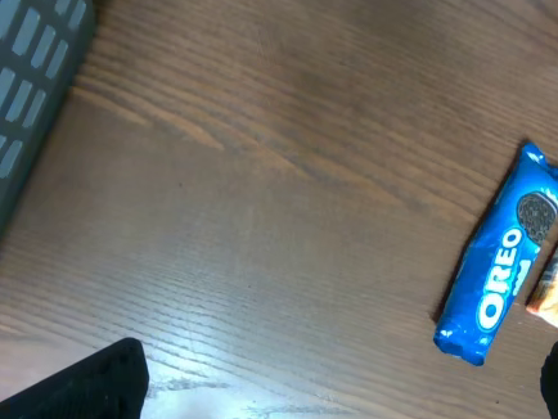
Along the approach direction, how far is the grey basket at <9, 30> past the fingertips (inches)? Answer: 6.6
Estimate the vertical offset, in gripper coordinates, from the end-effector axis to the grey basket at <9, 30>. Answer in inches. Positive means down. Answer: -2.5
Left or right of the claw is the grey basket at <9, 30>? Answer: left
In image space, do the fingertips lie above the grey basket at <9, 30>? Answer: no
